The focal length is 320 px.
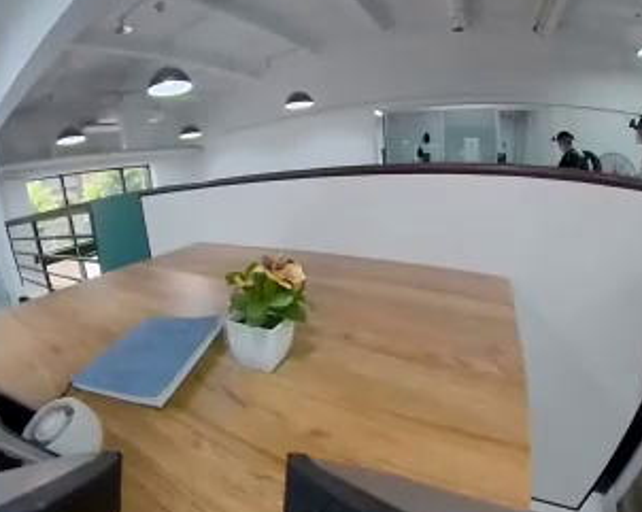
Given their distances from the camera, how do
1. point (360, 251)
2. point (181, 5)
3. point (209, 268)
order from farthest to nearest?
point (181, 5) → point (360, 251) → point (209, 268)

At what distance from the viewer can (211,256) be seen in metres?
0.971

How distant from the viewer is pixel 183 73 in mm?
3275

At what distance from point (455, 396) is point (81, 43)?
5.254m

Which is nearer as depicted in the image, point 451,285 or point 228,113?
point 451,285

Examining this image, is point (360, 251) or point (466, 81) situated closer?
point (360, 251)

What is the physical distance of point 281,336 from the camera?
389 millimetres

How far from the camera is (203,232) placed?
3.891 ft

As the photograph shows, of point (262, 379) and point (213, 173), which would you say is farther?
point (213, 173)

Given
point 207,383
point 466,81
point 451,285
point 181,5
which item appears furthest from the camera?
point 466,81

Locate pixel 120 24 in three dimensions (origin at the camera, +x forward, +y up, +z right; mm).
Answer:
(2905, 2871, -2097)

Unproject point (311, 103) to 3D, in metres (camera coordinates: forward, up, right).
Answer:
(5.914, 2.843, -0.066)

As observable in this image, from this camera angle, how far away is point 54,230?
2728 millimetres

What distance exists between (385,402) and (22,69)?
312.4cm

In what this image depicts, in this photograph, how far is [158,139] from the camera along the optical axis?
18.715 ft

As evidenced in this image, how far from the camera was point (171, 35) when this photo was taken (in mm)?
4062

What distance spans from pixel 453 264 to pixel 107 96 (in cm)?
645.8

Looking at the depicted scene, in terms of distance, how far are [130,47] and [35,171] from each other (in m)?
2.502

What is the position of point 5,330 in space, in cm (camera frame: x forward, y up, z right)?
(43.2, -14.1, -63.6)

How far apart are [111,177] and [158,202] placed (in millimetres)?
4962

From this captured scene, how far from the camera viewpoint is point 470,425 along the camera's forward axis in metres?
0.317

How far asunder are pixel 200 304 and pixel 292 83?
679.8 centimetres

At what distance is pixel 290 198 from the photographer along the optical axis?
39.15 inches
